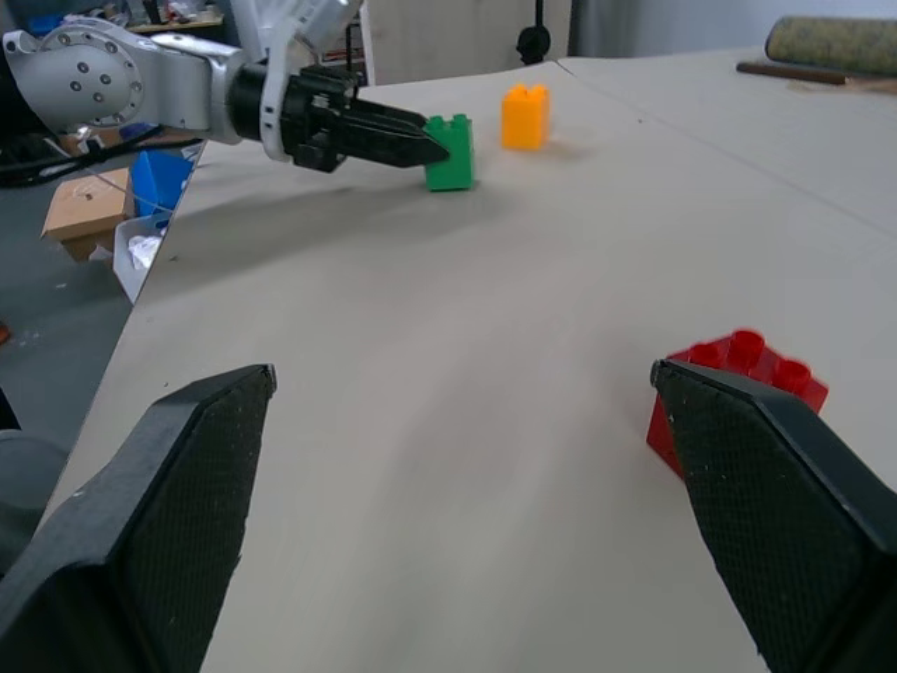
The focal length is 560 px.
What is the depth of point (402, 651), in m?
0.137
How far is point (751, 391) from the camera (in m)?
0.077
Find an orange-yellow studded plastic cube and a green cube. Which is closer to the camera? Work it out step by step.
Orange-yellow studded plastic cube: pixel (527, 105), depth ≈ 42.0 cm
Green cube: pixel (453, 174), depth ≈ 36.4 cm
Comparison: 36.4 < 42.0
Answer: green cube
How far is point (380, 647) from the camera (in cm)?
13.8
